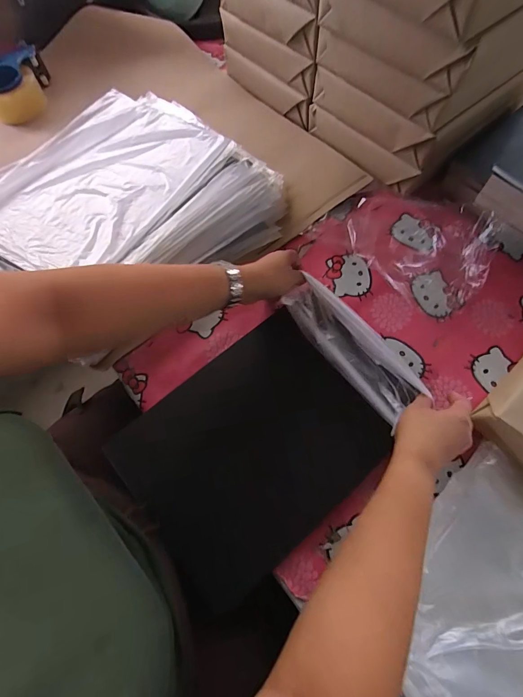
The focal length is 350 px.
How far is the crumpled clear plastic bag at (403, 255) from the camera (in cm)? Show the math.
Endpoints: (357, 203), (484, 284)
Physical span ≈ 24.8 cm
Span in the image = √((484 − 357)² + (284 − 203)²) = 151 px
Depth = focal length × physical span ÷ span in the image = 350 × 24.8 ÷ 151 = 57.5 cm
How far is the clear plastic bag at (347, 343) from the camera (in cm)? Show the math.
Endpoints: (299, 287), (406, 406)
Physical span ≈ 21.9 cm
Span in the image = √((406 − 299)² + (406 − 287)²) = 160 px
Depth = focal length × physical span ÷ span in the image = 350 × 21.9 ÷ 160 = 47.9 cm
